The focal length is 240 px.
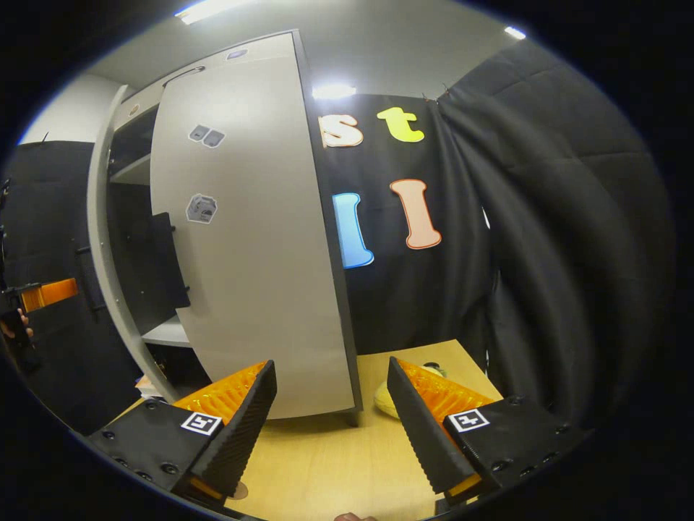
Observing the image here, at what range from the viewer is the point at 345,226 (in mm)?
814

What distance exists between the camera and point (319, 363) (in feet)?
1.105

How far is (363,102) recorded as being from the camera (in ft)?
3.030

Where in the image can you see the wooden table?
(330,463)

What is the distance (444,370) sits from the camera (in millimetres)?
642

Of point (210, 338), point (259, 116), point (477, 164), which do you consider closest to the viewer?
point (259, 116)

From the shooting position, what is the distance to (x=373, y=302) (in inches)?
33.19

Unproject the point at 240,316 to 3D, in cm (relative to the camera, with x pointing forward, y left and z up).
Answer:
(30.1, 15.4, -9.3)

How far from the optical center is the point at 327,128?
2.838ft

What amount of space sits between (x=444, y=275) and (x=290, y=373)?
2.479 feet

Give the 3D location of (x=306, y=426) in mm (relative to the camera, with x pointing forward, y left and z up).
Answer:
(457, 96, -500)

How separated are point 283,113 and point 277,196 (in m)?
0.147

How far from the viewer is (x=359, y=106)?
0.915 meters

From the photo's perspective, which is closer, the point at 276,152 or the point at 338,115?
the point at 276,152

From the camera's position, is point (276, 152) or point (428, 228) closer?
point (276, 152)

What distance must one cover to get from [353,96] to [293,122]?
3.315 ft

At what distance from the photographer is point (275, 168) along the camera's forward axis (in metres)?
0.275

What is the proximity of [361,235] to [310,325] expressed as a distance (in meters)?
0.560
